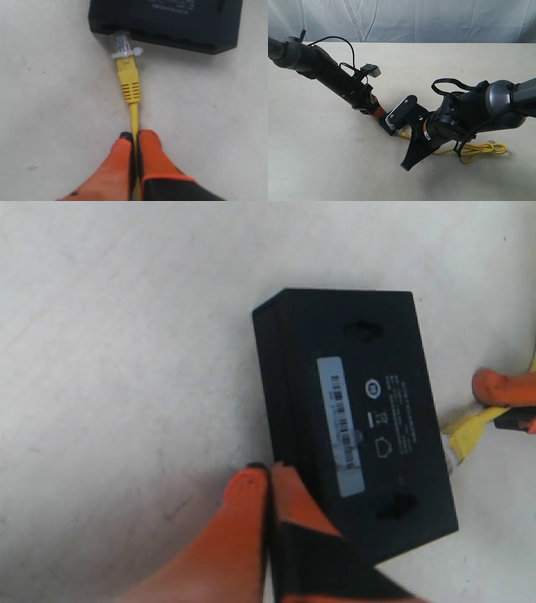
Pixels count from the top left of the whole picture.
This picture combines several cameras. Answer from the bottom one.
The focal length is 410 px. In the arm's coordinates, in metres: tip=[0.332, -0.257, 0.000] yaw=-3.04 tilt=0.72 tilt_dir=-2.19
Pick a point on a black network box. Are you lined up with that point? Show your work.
Black network box: at (293, 402)
Going straight down, the gripper lands at: (258, 490)
Error right in the image ≈ 0.001 m
Error up in the image ≈ 0.026 m
Image right, in the arm's axes = (cos(yaw), sin(yaw)) = (cos(-3.04), sin(-3.04)) = (-0.995, -0.101)
Image up, in the arm's axes = (-sin(yaw), cos(yaw)) = (0.101, -0.995)
Move = error right × image right + error up × image up = 0.001 × (-0.995, -0.101) + 0.026 × (0.101, -0.995) = (0.002, -0.026) m
Target = tip + move = (0.332, -0.257) + (0.002, -0.026) = (0.334, -0.283) m
Distance to move = √(0.002² + (-0.026)²) = 0.026 m
Lined up (within 0.02 m)? 0.026 ≥ 0.02, so no
